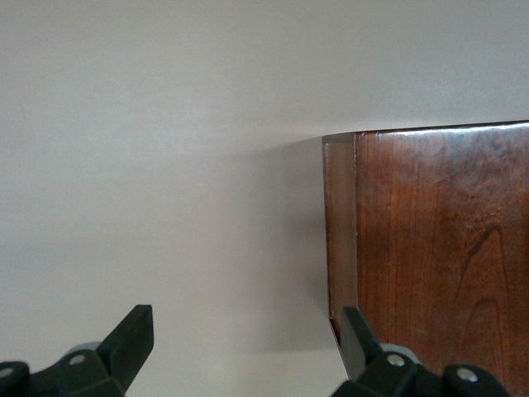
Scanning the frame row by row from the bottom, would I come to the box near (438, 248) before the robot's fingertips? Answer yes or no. No
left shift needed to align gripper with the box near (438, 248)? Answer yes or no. No
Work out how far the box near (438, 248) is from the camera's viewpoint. About 36.6 centimetres
